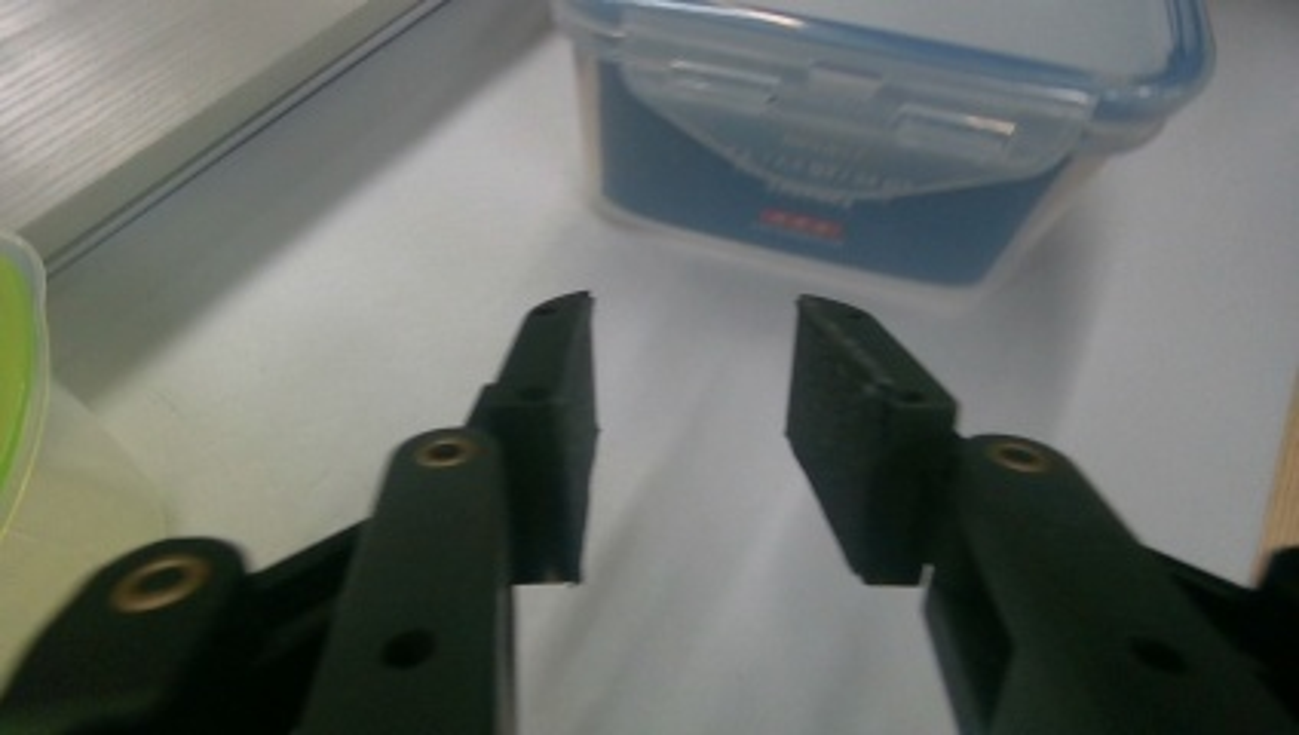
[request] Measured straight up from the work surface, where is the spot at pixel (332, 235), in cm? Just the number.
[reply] 0.0
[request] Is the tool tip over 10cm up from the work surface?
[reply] No.
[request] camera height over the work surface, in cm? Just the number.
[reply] 13.8
